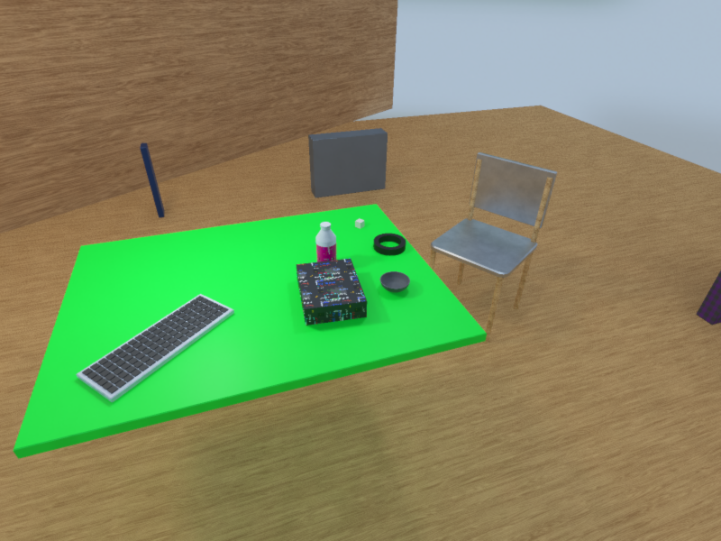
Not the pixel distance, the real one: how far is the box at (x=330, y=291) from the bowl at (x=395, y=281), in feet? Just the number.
0.7
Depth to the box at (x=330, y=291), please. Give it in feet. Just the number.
3.9
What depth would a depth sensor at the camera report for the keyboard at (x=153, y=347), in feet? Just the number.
3.5
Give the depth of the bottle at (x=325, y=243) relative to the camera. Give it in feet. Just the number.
4.3
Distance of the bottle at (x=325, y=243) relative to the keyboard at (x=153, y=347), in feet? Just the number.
1.8
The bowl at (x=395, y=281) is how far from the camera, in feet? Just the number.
4.3
